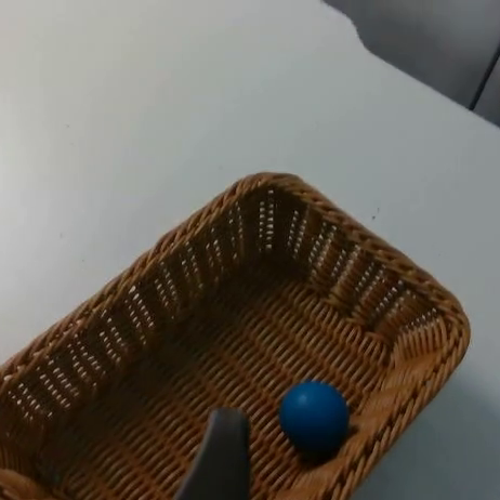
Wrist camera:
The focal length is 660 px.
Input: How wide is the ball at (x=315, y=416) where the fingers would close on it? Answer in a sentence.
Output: The width of the ball at (x=315, y=416) is 4 cm.
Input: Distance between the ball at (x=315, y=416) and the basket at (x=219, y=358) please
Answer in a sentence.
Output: As the crow flies, the ball at (x=315, y=416) to the basket at (x=219, y=358) is 9 cm.
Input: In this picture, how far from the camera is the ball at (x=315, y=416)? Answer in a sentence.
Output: The range from the camera to the ball at (x=315, y=416) is 42 cm.
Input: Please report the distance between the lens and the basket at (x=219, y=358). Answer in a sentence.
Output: In camera coordinates, the basket at (x=219, y=358) has a depth of 48 cm.
